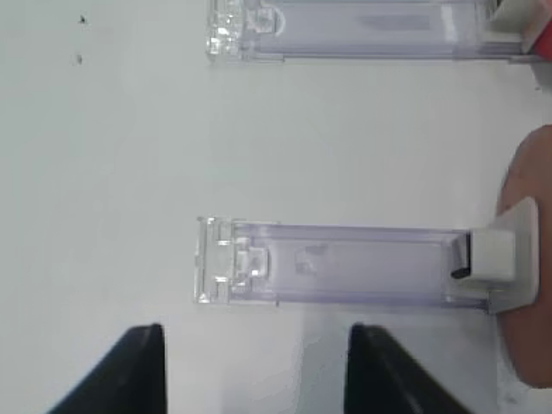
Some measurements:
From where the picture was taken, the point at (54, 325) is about 300 millimeters away.
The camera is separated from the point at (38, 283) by 304 millimeters.
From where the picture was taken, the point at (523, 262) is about 252 millimeters away.
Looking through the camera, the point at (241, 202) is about 311 millimeters away.
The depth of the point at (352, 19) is 329 millimeters.
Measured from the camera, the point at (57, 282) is 304 millimeters away.
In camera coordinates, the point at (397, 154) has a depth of 315 millimeters.
